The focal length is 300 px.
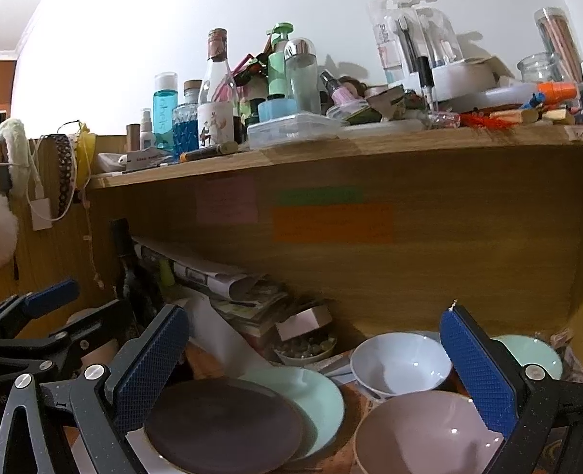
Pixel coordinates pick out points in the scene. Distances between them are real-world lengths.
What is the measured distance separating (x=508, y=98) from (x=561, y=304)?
36.3cm

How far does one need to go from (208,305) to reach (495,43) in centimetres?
61.6

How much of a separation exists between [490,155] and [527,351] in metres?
0.300

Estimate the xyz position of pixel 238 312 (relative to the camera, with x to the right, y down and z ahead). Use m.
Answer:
(-0.082, 0.116, 0.445)

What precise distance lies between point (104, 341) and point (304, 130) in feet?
0.636

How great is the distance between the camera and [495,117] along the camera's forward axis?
0.577 feet

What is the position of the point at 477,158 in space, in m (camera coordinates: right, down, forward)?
(0.261, -0.110, 0.352)

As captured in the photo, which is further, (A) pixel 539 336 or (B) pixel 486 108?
(A) pixel 539 336

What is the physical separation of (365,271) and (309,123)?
1.011 feet

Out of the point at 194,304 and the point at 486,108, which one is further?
the point at 194,304

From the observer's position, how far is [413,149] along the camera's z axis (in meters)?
0.201

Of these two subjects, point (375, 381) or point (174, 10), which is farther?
point (174, 10)

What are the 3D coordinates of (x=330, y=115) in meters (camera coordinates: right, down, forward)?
(0.034, -0.110, 0.252)

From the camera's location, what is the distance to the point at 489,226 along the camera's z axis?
36.5 centimetres

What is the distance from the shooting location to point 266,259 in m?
0.545

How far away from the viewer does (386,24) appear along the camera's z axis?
319 millimetres

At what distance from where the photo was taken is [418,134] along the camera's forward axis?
19.7 centimetres

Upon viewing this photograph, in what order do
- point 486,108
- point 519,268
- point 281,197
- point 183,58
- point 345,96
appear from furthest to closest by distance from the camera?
point 183,58 > point 281,197 > point 519,268 > point 345,96 > point 486,108

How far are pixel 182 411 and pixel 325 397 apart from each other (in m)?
0.202

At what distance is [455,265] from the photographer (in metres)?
0.400

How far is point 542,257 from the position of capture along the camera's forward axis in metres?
0.332

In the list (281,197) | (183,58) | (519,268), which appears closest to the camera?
(519,268)

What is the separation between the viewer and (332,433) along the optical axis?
0.984 ft
